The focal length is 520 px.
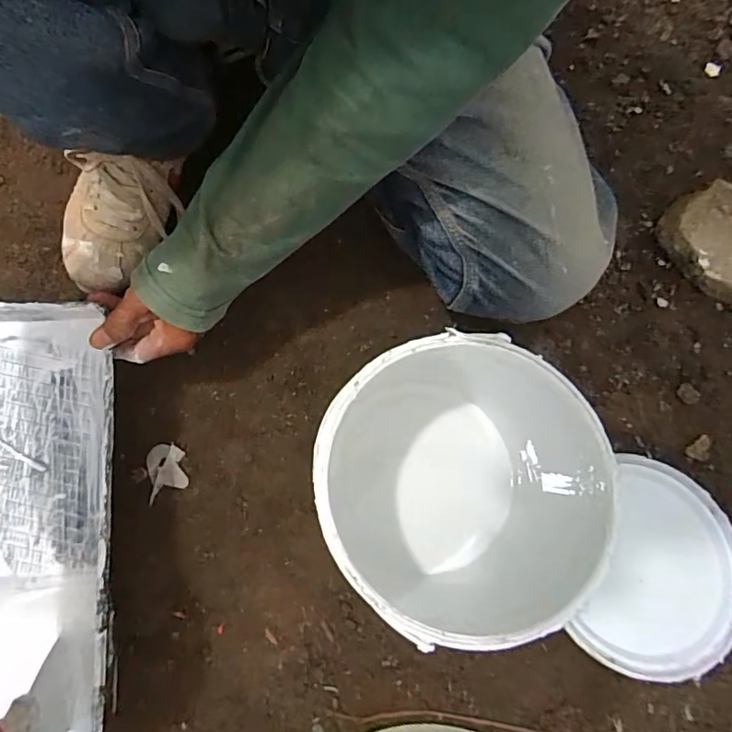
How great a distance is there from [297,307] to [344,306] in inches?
1.93

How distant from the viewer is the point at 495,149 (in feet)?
1.347

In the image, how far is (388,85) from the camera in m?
0.303

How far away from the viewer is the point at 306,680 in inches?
18.89

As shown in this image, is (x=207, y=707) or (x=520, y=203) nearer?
(x=520, y=203)

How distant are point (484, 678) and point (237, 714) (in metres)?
0.214

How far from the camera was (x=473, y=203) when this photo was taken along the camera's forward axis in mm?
419

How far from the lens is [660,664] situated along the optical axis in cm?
49.4

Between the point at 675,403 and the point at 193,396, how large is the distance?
468 millimetres

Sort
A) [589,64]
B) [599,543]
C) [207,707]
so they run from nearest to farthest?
[599,543]
[207,707]
[589,64]

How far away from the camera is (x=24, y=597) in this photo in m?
0.418

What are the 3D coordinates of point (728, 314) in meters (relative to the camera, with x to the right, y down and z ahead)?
(0.356, -0.057, 0.573)

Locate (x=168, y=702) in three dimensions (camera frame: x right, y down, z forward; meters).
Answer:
(-0.175, 0.288, 0.464)

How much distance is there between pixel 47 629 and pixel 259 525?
189 millimetres

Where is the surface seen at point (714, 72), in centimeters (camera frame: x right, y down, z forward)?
(39.5, -34.4, 63.2)

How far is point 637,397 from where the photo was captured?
1.809ft

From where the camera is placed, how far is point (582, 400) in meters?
0.357

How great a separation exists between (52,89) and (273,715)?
51.1 centimetres

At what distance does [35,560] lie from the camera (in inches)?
16.42

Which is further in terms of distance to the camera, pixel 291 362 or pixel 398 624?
pixel 291 362

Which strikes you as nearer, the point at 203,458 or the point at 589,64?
the point at 203,458

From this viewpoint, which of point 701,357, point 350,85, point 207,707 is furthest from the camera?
point 701,357

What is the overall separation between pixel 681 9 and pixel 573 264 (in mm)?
453
